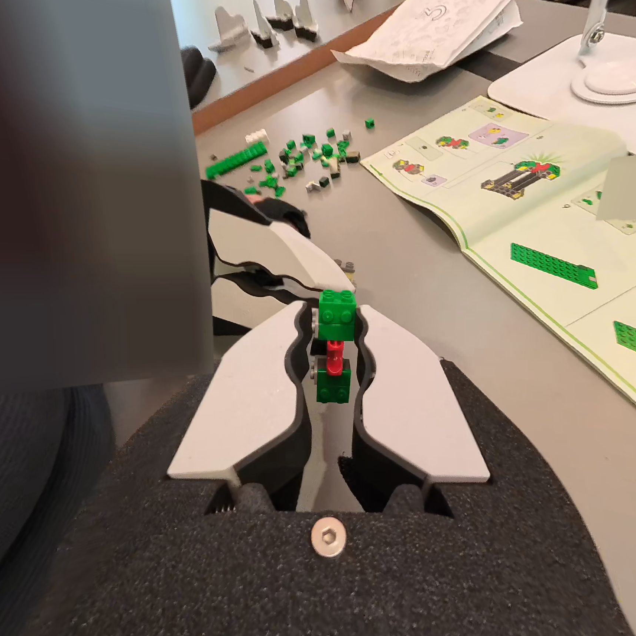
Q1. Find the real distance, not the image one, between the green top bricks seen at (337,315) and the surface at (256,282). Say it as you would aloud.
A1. Eight centimetres.

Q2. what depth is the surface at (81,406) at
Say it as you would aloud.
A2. Twenty-five centimetres.

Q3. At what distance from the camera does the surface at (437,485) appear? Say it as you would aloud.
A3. Six centimetres.

